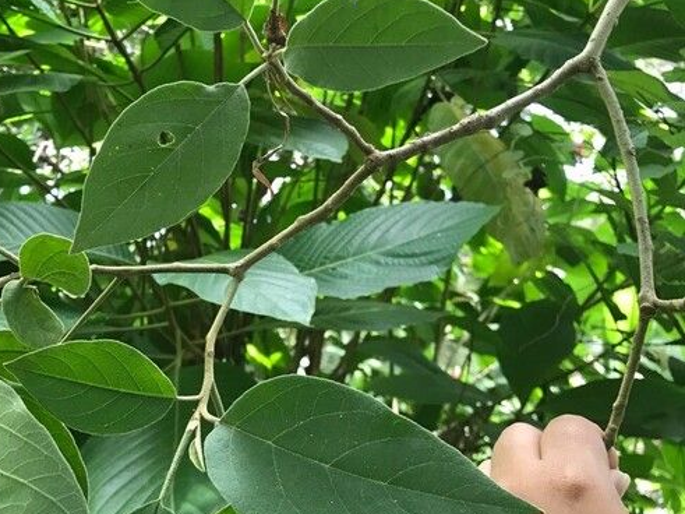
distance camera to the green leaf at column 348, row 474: 51.1 cm.
